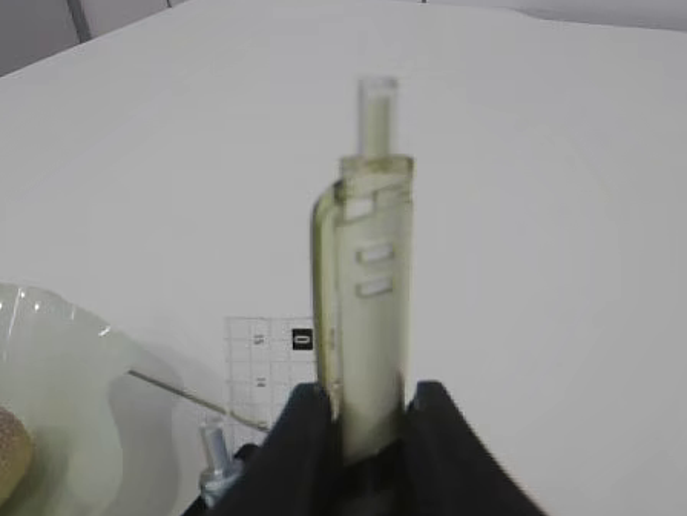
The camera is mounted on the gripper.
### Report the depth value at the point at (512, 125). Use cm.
57.0

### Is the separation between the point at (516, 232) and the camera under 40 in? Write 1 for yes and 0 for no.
1

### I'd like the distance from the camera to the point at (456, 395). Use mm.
343

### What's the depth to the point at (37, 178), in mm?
577

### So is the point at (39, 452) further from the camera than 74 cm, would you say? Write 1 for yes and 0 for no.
0

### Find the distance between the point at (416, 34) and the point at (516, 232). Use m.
0.385

